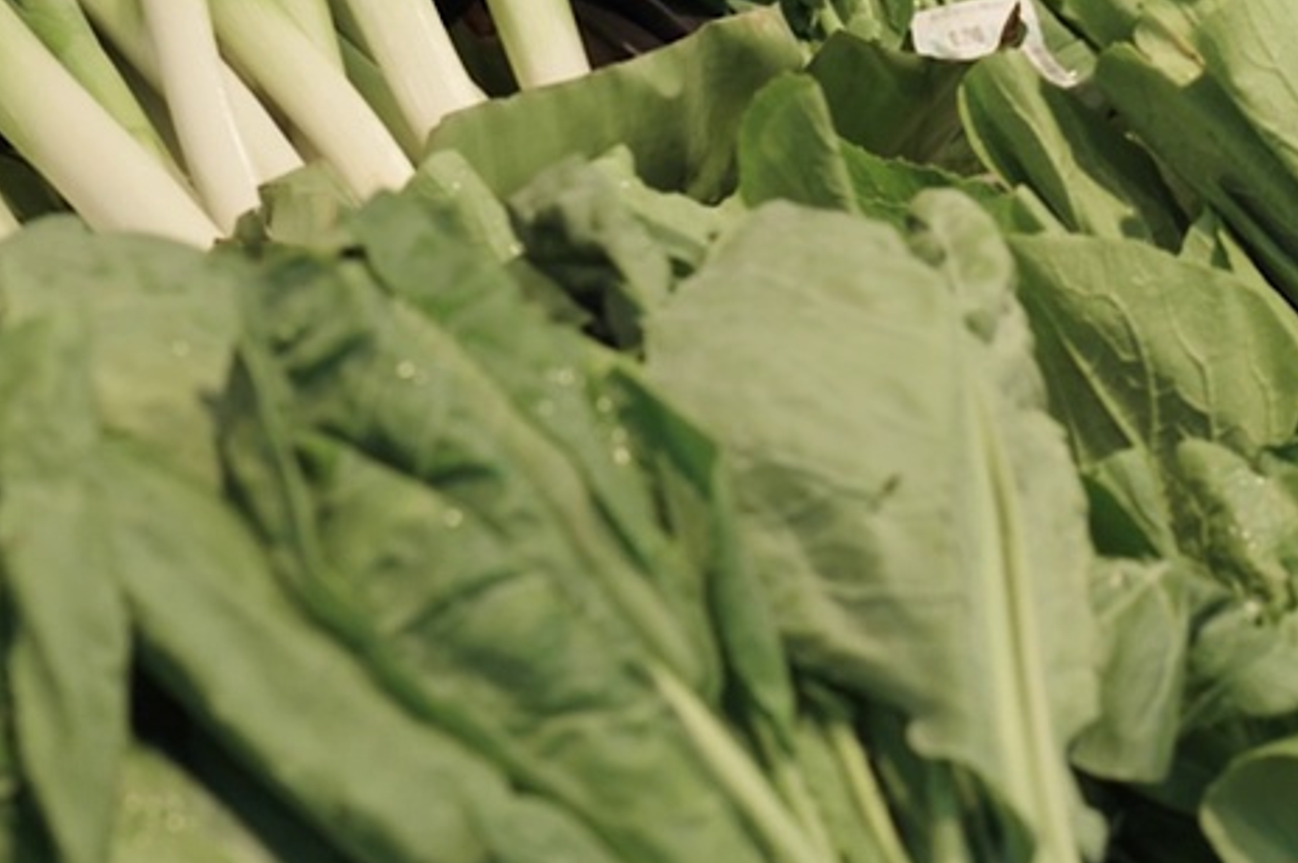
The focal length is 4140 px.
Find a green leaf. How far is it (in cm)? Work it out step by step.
Position in the image: (892, 486)
Endpoints: (749, 214), (1080, 830)
Apparent span = √((1080 - 749)² + (830 - 214)²) = 699 px
True span ≈ 20.6 cm
Depth = focal length × true span / apparent span = 4140 × 20.6 / 699 = 122.0 cm
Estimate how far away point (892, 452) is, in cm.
121.3
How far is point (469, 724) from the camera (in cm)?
115.1
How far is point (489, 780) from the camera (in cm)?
114.4
